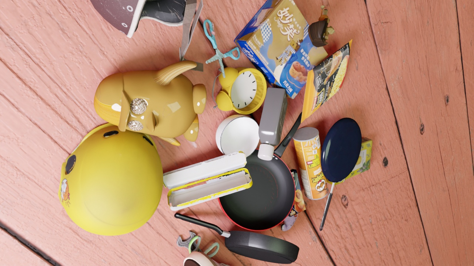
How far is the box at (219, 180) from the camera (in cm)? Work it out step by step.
Edge pixels: (167, 196), (249, 171)
Real size across the line of sight ≈ 20.3 cm
Size in the image = √((249 − 167)² + (196 − 171)²) = 86 px
Focal length ≈ 340 px
Distance from the camera = focal length × real size ÷ size in the image = 340 × 20.3 ÷ 86 = 80.3 cm
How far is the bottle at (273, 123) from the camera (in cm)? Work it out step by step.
Edge pixels: (278, 88), (264, 160)
Real size across the line of sight ≈ 18.4 cm
Size in the image = √((278 − 264)² + (160 − 88)²) = 73 px
Distance from the camera = focal length × real size ÷ size in the image = 340 × 18.4 ÷ 73 = 85.7 cm
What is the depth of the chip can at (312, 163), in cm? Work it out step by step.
Edge pixels: (304, 127), (316, 200)
Real size across the line of sight ≈ 22.2 cm
Size in the image = √((316 − 304)² + (200 − 127)²) = 74 px
Distance from the camera = focal length × real size ÷ size in the image = 340 × 22.2 ÷ 74 = 102.0 cm
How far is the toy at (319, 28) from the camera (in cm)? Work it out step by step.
Edge pixels: (327, 9), (310, 39)
Real size across the line of sight ≈ 8.2 cm
Size in the image = √((327 − 310)² + (39 − 9)²) = 34 px
Distance from the camera = focal length × real size ÷ size in the image = 340 × 8.2 ÷ 34 = 82.0 cm
